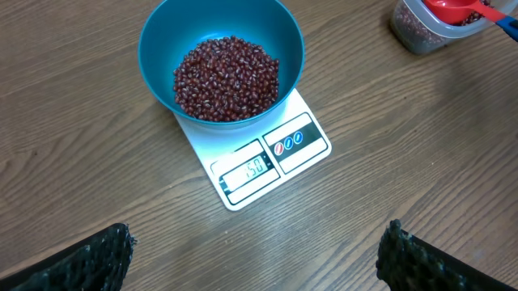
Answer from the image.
Q1. Checking: how far is the blue bowl at (162, 40) from my camera right now?
A1. 29.3 cm

Q2. Checking: how far is the white scale at (301, 145) from my camera right now?
A2. 33.0 cm

Q3. What vertical offset, in the gripper frame, lies between the blue bowl at (162, 40) and the gripper's approach axis?
A3. up: 5.0 cm

